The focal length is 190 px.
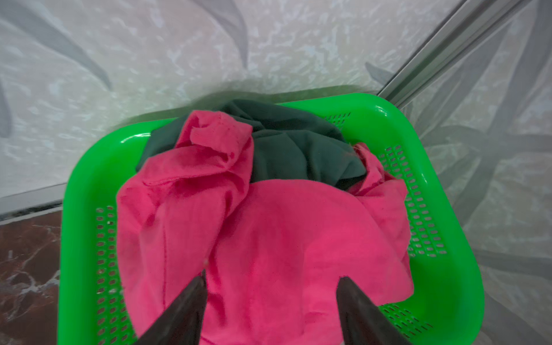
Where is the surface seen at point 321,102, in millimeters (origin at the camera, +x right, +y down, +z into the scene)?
(56, -81, 244)

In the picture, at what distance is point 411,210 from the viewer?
0.827 feet

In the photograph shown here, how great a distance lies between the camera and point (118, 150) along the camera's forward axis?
18.6cm

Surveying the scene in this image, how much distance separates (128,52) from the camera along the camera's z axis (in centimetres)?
15.0

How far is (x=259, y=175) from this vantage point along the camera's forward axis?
0.157 metres

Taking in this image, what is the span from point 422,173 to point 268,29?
23.0cm

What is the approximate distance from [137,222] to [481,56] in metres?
0.390

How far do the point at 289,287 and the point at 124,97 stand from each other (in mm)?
214

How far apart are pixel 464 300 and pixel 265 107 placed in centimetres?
27.7

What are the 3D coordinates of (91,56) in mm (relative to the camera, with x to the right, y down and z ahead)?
(-140, -83, 143)

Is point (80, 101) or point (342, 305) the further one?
point (80, 101)

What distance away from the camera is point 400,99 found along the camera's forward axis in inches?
12.25

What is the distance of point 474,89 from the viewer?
24.4 cm

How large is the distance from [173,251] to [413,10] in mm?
301

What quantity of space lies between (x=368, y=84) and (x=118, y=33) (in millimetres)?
298

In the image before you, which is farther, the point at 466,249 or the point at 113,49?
the point at 466,249

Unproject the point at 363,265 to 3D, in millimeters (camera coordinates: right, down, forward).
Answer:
(69, 69, 158)

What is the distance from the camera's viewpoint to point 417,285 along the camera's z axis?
0.239m

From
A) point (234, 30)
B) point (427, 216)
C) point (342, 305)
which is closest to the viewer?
point (342, 305)

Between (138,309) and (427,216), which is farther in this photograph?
(427,216)

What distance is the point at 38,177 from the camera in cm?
23.9

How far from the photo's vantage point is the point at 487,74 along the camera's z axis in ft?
0.757

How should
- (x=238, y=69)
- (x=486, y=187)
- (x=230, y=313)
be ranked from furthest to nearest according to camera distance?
(x=486, y=187)
(x=238, y=69)
(x=230, y=313)
